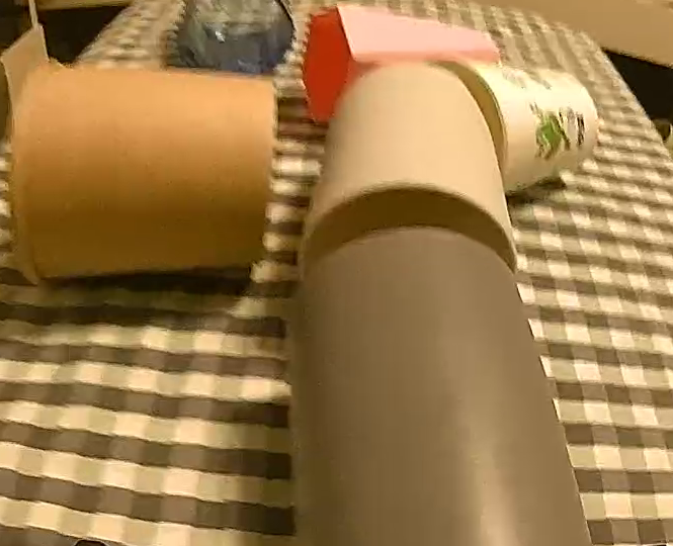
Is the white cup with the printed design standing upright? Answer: No, it's on its side.
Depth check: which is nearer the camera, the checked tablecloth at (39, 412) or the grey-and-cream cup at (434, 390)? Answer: the grey-and-cream cup
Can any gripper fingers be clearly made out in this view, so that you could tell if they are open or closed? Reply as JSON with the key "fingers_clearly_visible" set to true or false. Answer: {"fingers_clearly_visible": false}
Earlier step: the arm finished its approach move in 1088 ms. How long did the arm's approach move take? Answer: 1088 ms
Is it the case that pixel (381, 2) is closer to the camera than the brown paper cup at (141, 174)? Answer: no
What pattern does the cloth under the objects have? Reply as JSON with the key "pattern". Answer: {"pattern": "checked"}
